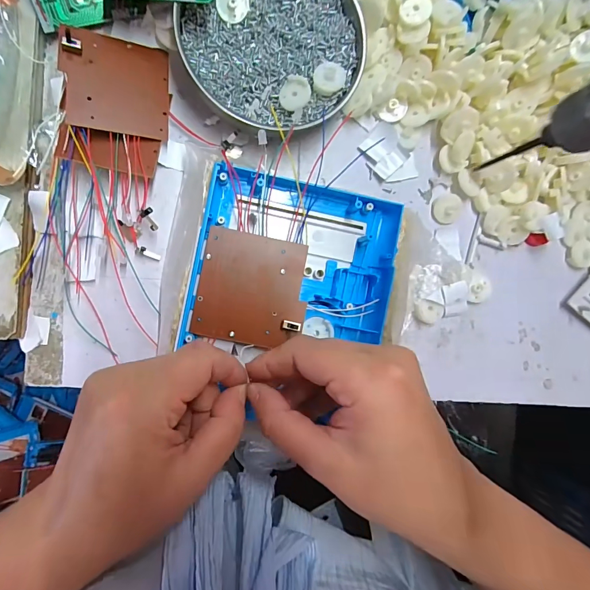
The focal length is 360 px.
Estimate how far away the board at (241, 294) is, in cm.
24.3
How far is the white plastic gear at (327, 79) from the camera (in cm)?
26.4
